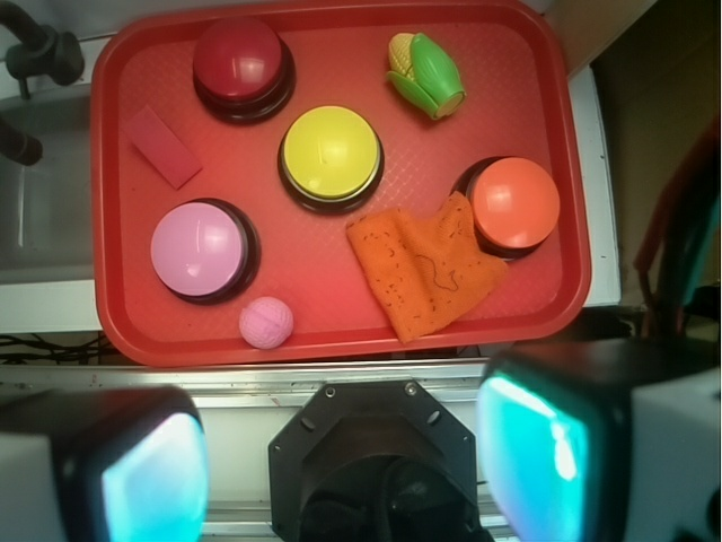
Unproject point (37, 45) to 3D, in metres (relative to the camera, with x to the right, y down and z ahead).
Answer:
(-0.265, -0.200, 0.286)

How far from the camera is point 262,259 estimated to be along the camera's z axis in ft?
1.018

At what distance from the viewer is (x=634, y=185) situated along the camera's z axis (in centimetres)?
30.5

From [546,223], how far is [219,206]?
0.255m

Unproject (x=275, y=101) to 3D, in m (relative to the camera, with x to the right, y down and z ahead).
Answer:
(-0.056, -0.146, 0.306)

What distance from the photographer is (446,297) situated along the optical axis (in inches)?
11.24

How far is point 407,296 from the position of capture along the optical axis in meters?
0.292

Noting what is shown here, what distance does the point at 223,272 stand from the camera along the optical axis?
0.283 meters

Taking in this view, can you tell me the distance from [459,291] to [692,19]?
0.268m

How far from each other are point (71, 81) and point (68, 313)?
217mm

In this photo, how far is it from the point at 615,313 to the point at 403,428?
0.226m

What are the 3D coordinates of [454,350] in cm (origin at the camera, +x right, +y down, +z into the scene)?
(9.2, 6.1, 30.6)

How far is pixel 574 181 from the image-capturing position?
0.305m

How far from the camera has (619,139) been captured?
1.037ft

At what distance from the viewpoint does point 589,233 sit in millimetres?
318

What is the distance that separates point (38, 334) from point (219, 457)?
0.666 feet

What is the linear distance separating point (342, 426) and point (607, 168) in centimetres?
32.2

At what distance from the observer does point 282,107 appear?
31.3 centimetres
